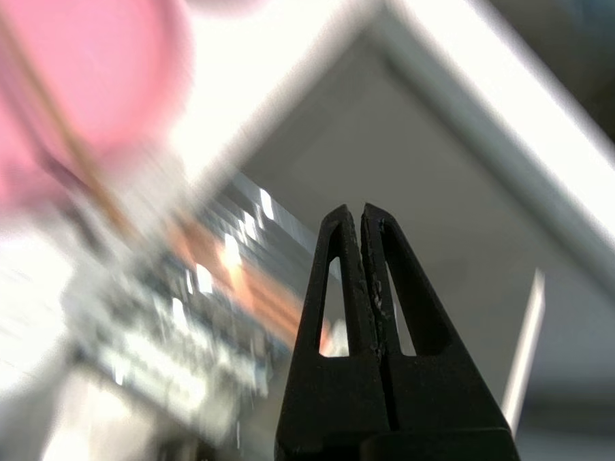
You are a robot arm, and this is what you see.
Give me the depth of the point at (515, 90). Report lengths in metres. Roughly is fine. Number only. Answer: 0.46
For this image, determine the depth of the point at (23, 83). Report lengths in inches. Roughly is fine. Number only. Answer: 9
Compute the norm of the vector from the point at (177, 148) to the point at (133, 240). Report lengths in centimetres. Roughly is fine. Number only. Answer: 6
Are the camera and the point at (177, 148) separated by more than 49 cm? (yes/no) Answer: no
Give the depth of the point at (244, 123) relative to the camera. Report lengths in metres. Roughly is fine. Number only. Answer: 0.30
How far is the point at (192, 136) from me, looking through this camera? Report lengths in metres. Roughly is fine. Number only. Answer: 0.27
